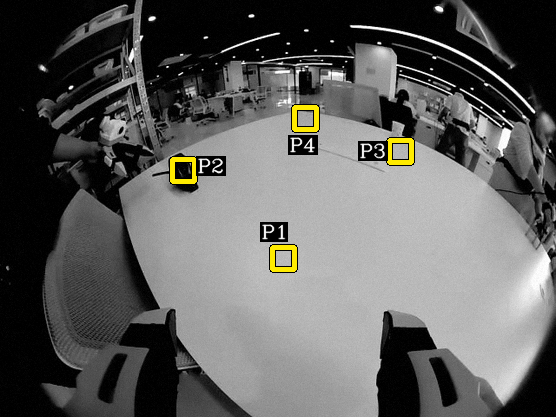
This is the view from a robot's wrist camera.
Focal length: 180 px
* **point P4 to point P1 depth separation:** 54.2 centimeters
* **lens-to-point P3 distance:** 53.3 centimeters
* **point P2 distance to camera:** 40.0 centimeters
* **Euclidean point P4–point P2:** 66.8 centimeters
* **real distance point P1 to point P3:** 60.0 centimeters
